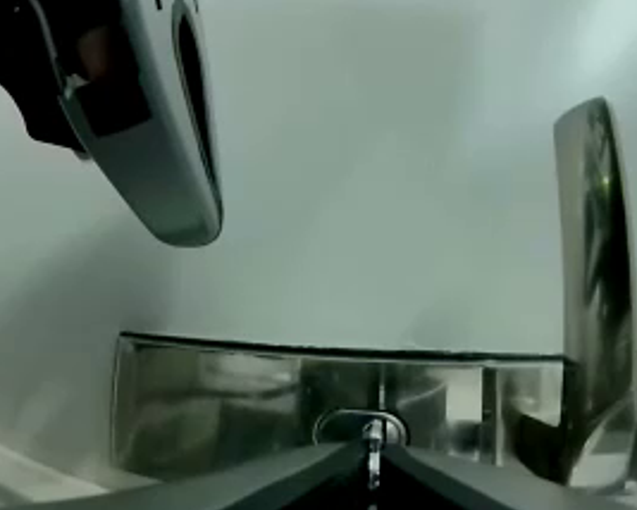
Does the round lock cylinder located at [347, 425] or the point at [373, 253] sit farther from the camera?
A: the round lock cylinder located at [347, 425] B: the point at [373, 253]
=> B: the point at [373, 253]
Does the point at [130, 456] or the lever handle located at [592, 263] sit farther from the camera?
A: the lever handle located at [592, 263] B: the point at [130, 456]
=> B: the point at [130, 456]
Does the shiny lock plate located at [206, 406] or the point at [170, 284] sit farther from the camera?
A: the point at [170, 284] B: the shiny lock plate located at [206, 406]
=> A: the point at [170, 284]
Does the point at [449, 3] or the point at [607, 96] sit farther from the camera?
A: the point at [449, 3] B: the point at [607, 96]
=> A: the point at [449, 3]
